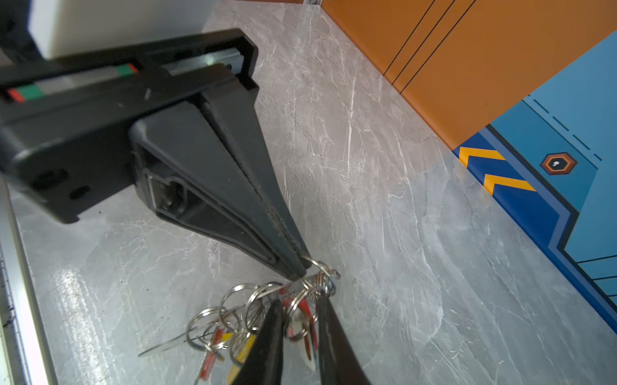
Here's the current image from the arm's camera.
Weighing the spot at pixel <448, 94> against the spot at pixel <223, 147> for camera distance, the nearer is the spot at pixel <223, 147>.
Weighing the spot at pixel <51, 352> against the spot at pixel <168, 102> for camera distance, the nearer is the spot at pixel <168, 102>.
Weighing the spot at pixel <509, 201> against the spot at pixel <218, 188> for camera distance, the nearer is the spot at pixel <218, 188>.
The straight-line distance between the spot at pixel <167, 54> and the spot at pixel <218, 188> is 5.3 cm.
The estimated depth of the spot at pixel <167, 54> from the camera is 8.3 cm.
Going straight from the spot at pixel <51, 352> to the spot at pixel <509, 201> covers 77.9 cm.
